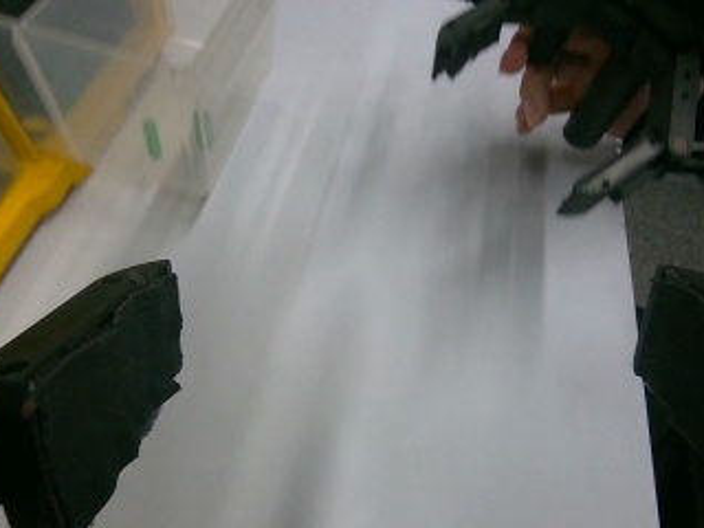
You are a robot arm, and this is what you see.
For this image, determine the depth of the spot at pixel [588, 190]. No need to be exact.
18 centimetres
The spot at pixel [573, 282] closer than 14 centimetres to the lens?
no
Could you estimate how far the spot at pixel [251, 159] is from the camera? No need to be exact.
30 centimetres
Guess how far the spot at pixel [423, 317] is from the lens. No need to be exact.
26 centimetres
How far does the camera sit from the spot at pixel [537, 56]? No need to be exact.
24 centimetres
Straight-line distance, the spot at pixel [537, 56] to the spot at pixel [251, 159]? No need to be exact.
17 centimetres
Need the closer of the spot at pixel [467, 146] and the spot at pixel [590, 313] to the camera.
the spot at pixel [590, 313]
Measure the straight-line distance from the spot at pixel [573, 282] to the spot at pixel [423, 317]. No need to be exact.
10 centimetres
